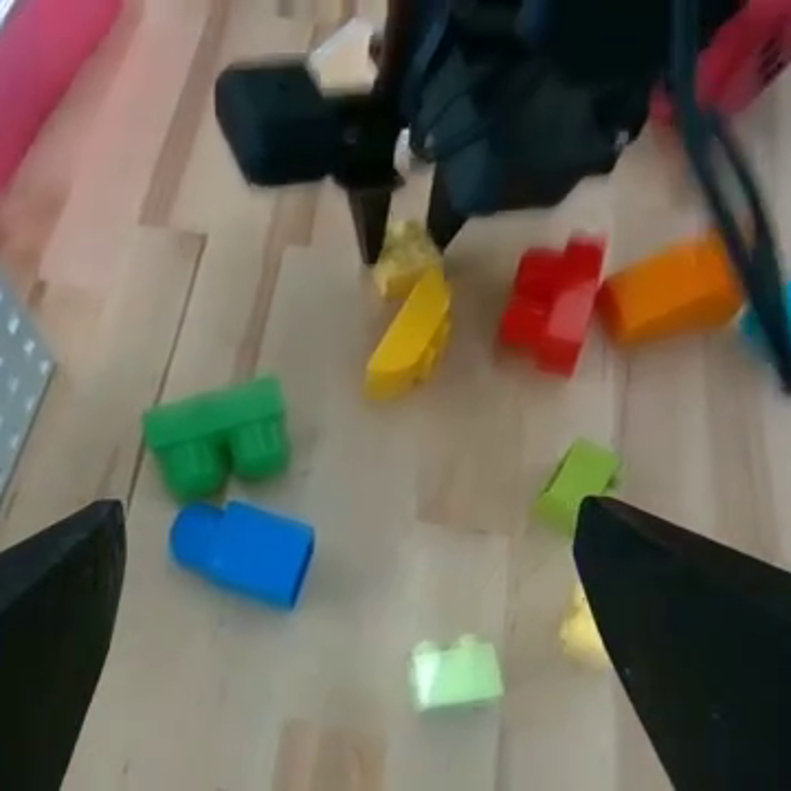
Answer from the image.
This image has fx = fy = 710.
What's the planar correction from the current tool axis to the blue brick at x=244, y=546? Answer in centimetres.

The gripper should go 3.0 cm left and 10.0 cm down.

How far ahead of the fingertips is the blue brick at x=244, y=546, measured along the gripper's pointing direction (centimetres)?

15.8 cm more.

